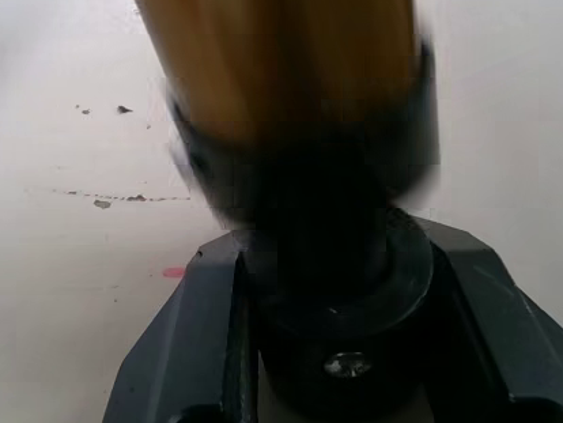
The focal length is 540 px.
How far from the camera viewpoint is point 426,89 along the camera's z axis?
6.3 centimetres

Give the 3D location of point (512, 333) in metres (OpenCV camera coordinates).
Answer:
(0.028, 0.015, 0.064)

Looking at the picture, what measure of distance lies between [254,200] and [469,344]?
0.031m

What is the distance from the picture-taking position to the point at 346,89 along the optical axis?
0.056m

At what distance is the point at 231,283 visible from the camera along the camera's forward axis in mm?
74

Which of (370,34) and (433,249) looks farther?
(433,249)

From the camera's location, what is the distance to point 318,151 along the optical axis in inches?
2.35

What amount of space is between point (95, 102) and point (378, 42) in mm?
110

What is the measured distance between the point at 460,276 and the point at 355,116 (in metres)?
0.029

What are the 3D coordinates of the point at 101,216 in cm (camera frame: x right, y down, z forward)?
(-4.0, 0.1, 11.9)

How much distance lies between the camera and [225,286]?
0.074 meters

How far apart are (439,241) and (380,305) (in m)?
0.016

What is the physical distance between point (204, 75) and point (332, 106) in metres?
0.014

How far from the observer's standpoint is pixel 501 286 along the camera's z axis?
0.232ft

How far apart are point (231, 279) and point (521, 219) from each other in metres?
0.071

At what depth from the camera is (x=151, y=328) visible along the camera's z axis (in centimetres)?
6.9

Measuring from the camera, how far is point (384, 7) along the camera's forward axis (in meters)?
0.054

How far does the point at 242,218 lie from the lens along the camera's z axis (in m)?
0.067

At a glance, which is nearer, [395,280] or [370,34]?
[370,34]

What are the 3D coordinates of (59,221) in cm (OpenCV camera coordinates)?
(-5.0, 0.2, 11.9)
